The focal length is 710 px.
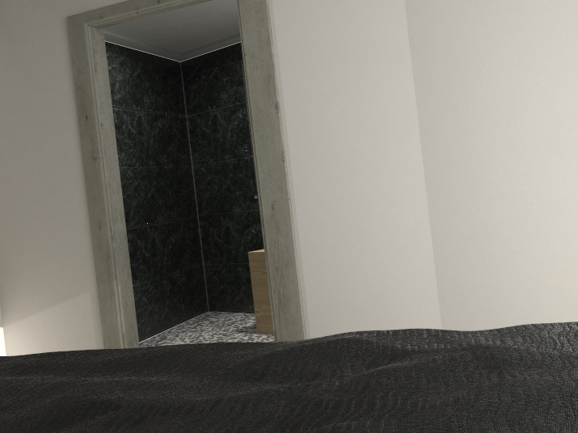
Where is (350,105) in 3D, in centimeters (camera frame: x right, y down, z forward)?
(34, -61, 381)

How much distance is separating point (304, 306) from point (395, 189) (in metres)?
0.84

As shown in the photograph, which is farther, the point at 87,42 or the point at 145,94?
the point at 145,94

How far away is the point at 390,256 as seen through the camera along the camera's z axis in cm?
380

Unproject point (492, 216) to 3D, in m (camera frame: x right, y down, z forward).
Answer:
(1.04, 0.00, 3.54)

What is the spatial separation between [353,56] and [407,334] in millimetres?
2114

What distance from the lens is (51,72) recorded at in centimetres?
479

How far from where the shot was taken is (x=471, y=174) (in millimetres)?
3574

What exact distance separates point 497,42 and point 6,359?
102 inches

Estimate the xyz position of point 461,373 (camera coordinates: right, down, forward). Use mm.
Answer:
(392, 358, 1595)

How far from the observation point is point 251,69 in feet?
13.2

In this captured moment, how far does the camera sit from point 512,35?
340 cm

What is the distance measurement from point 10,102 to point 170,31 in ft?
6.64

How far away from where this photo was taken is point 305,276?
3.98 m

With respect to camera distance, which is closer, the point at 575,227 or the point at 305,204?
the point at 575,227

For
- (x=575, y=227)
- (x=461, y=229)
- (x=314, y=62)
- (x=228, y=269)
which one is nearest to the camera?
(x=575, y=227)

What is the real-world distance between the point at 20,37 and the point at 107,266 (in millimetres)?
1669

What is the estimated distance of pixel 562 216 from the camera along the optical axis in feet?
11.0

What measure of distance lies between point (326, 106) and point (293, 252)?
835 millimetres

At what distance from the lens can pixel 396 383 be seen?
1584mm

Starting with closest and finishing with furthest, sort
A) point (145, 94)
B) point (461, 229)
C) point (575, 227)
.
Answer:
point (575, 227), point (461, 229), point (145, 94)

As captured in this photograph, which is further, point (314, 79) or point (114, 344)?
point (114, 344)

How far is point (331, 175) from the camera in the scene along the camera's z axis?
388 centimetres
